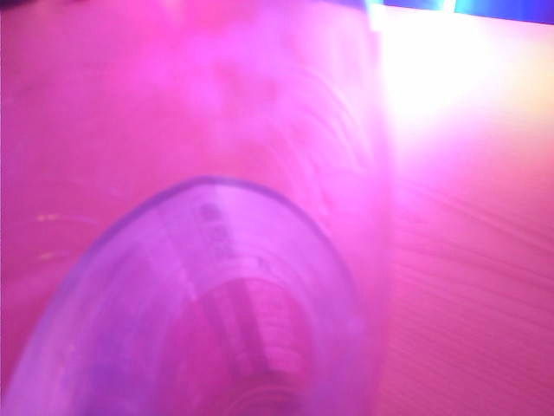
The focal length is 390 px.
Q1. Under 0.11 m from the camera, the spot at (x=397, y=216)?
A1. Nope

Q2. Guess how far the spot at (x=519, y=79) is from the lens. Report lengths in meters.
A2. 0.387 m

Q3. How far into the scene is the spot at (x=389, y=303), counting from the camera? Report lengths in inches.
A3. 8.9 in

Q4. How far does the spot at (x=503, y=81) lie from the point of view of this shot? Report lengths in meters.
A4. 0.386 m

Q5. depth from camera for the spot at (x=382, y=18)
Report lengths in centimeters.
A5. 53.0 cm

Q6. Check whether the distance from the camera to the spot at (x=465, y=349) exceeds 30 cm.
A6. Nope

